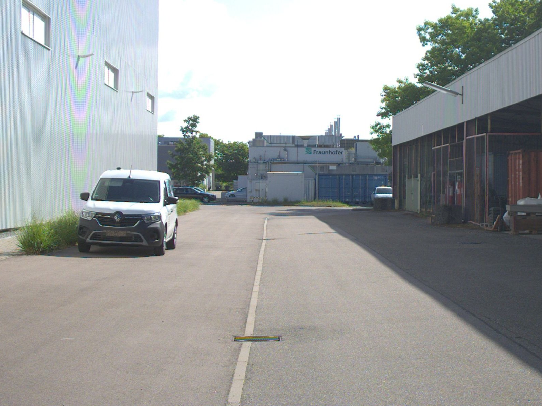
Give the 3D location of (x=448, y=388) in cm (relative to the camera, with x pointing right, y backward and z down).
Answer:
(135, -881, 140)

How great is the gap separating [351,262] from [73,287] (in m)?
7.57

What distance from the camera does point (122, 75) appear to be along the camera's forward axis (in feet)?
173

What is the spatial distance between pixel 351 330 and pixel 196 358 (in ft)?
8.29

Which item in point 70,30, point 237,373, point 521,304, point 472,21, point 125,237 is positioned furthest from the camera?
point 472,21

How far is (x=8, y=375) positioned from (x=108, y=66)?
38.0m

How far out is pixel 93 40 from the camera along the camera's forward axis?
42863mm

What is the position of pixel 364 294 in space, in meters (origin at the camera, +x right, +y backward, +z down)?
(1.32, -16.44, 1.29)

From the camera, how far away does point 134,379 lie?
932cm

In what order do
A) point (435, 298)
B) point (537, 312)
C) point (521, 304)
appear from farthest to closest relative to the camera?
1. point (435, 298)
2. point (521, 304)
3. point (537, 312)

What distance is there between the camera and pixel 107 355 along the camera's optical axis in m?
10.4

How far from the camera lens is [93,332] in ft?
40.0

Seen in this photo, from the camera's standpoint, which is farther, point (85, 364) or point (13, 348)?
point (13, 348)

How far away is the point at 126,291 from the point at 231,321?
3384 mm

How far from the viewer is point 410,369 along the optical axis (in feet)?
31.8

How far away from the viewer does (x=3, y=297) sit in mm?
15015

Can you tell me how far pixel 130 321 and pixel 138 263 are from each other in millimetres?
8841

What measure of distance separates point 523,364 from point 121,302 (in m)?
6.73

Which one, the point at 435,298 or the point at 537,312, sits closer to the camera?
the point at 537,312

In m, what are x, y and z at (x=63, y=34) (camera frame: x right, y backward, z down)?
(-6.62, -37.03, -5.36)

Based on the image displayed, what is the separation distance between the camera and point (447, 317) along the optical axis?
1333cm

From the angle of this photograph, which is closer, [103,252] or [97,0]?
[103,252]

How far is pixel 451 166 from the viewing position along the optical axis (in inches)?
2047
